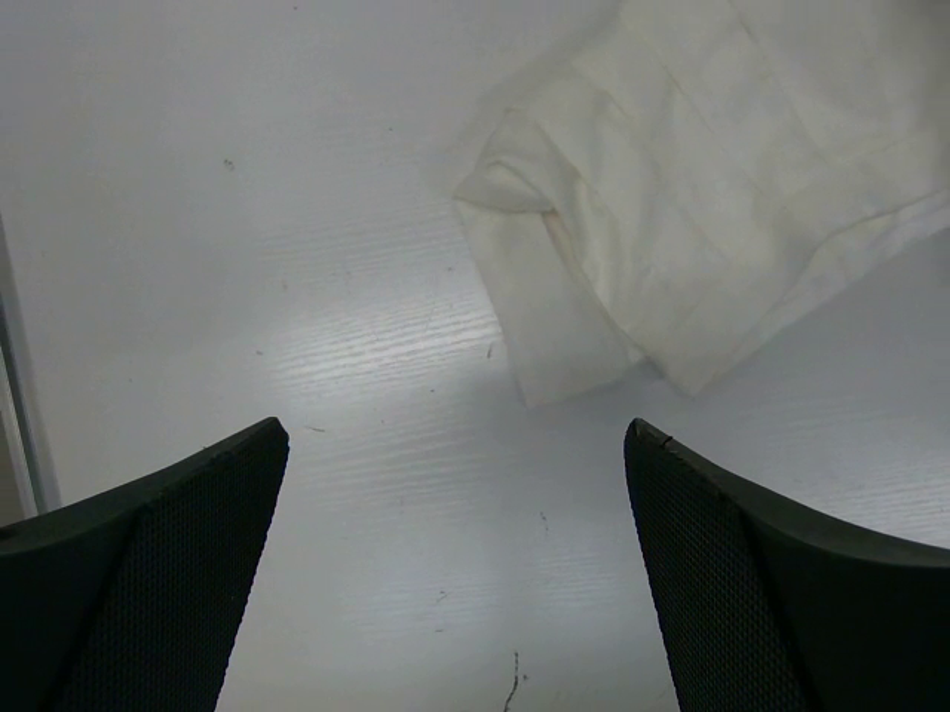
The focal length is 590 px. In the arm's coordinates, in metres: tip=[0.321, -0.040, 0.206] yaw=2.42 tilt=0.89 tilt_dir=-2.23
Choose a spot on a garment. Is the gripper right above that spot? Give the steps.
Garment: pixel (723, 159)
Where the gripper would land: (490, 390)
Gap right in the image ≈ 0.129 m
Gap up in the image ≈ 0.132 m
Image right, in the arm's axes = (cos(yaw), sin(yaw)) = (cos(2.42), sin(2.42)) = (-0.751, 0.661)
Image up, in the arm's axes = (-sin(yaw), cos(yaw)) = (-0.661, -0.751)
Move = gap right × image right + gap up × image up = 0.129 × (-0.751, 0.661) + 0.132 × (-0.661, -0.751) = (-0.184, -0.014) m
Goal = tip + move = (0.321, -0.040) + (-0.184, -0.014) = (0.137, -0.054) m
Length of the move = √((-0.184)² + (-0.014)²) = 0.185 m
Lined up (within 0.02 m)? 0.185 ≥ 0.02, so no
